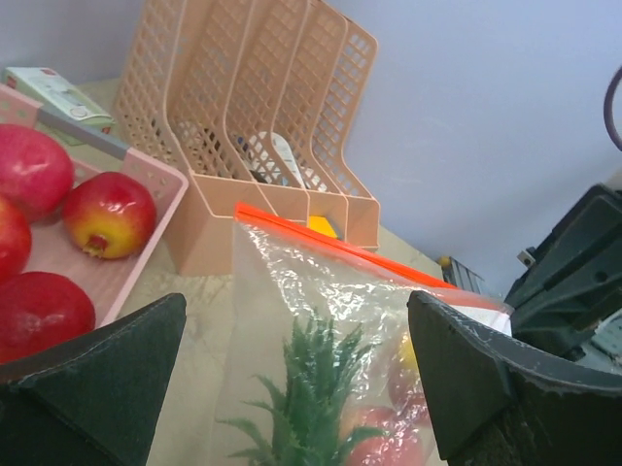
[request] In the camera image, if the gripper moves a little to the left, is it moving toward or away from the small red fruit @ [46, 311]?
[reply] toward
[request] Suppose the small red fruit @ [46, 311] were carried across to the other side of the gripper. Would the gripper then be to the left of it, as the camera sees it?
[reply] yes
